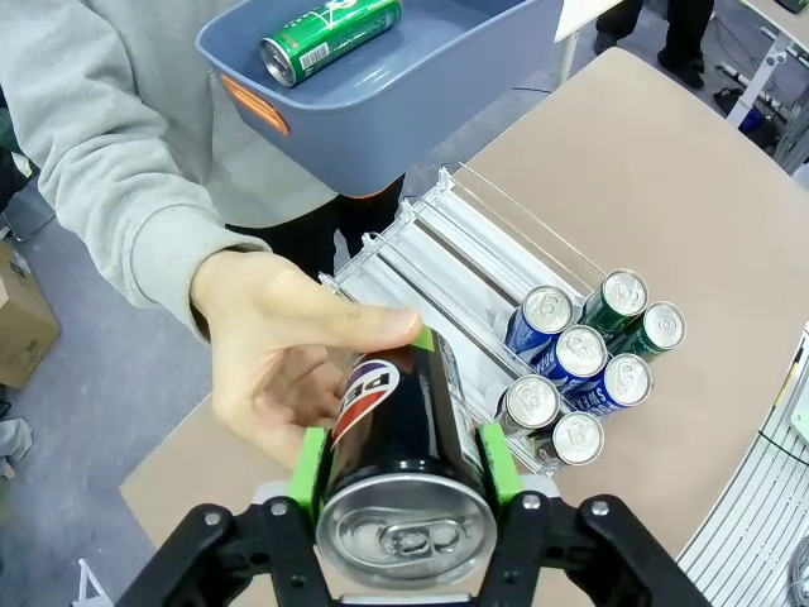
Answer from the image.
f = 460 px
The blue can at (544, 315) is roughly 46 mm across.
